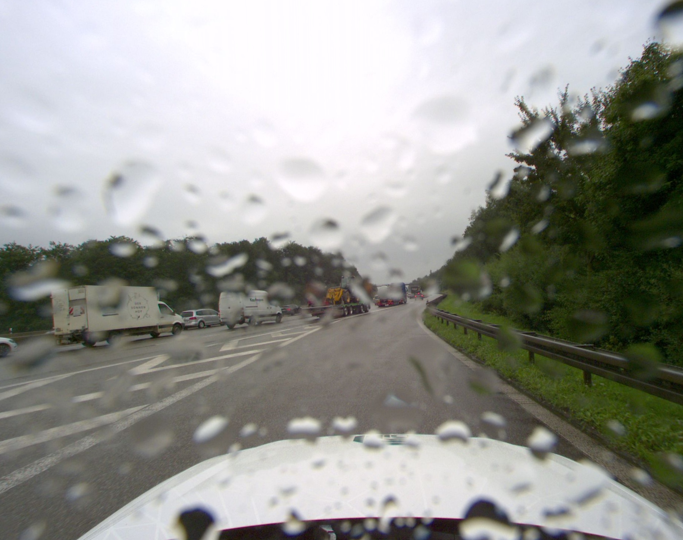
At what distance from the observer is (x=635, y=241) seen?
10.6m

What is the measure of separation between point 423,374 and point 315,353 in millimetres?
4146

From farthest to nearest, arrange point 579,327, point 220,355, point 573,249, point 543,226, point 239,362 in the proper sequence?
point 543,226 → point 573,249 → point 579,327 → point 220,355 → point 239,362

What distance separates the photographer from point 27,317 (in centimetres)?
7696

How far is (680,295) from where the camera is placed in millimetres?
7340

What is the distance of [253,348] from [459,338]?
6.70 metres

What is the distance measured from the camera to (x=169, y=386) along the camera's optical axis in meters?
6.96

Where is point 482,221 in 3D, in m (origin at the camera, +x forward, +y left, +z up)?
(47.37, -19.04, 6.44)

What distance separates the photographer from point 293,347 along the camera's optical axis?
12073 millimetres

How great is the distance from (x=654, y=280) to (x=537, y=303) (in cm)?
779

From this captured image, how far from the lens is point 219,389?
6.50 m

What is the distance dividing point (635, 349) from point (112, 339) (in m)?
23.3

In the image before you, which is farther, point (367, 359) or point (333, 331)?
point (333, 331)

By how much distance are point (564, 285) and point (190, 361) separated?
14.1 metres

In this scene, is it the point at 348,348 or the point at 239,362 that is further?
the point at 348,348

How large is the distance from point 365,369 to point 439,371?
157 centimetres

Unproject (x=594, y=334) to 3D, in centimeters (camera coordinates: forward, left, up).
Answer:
(1196, -909, -226)

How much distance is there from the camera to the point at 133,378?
8.02 meters

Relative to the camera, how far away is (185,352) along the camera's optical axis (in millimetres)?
12373

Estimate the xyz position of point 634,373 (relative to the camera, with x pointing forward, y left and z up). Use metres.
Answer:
(3.56, -3.21, -1.11)

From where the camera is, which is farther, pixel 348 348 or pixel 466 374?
pixel 348 348

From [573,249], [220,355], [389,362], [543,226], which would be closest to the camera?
[389,362]

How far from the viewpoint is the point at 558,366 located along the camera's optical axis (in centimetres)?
628
